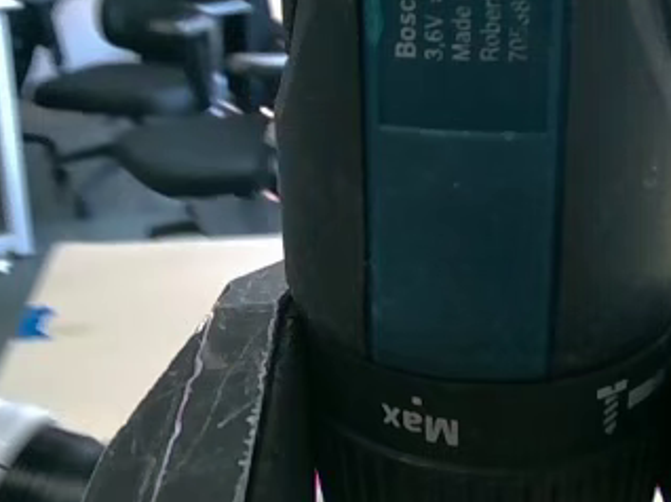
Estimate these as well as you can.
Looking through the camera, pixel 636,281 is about 3 inches away.
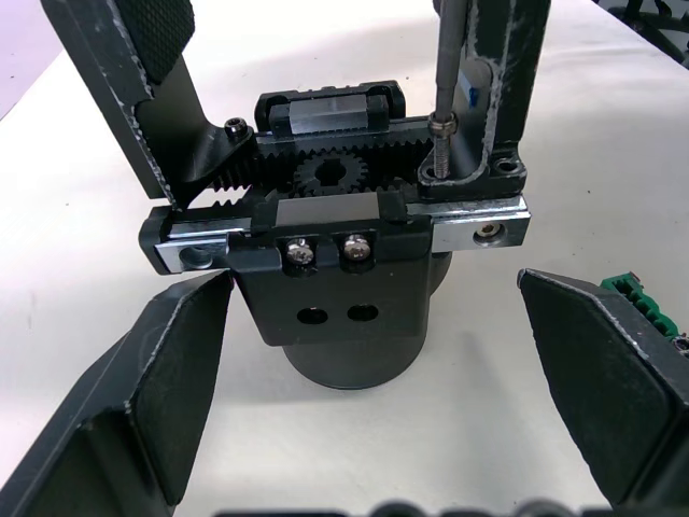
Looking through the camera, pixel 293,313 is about 3 inches away.
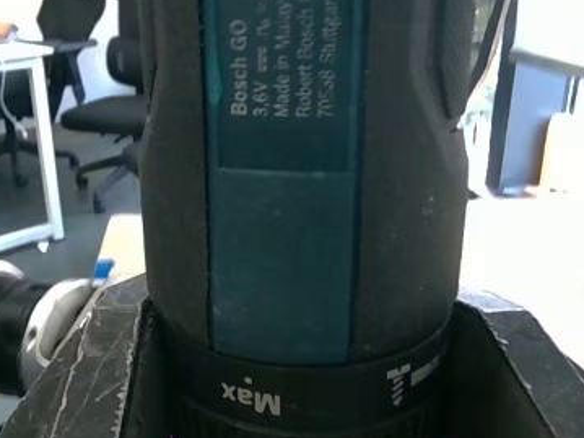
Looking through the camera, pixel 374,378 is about 3 inches away.
